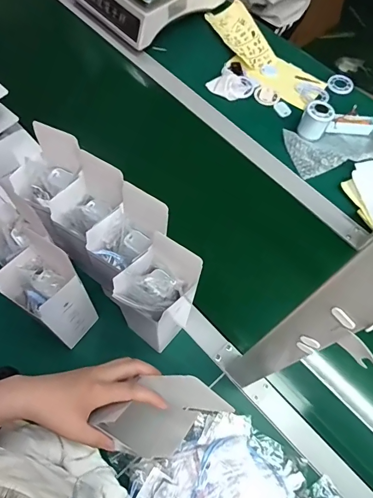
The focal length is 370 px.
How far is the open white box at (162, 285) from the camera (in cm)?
53.4
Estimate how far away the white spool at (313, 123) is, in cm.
75.8
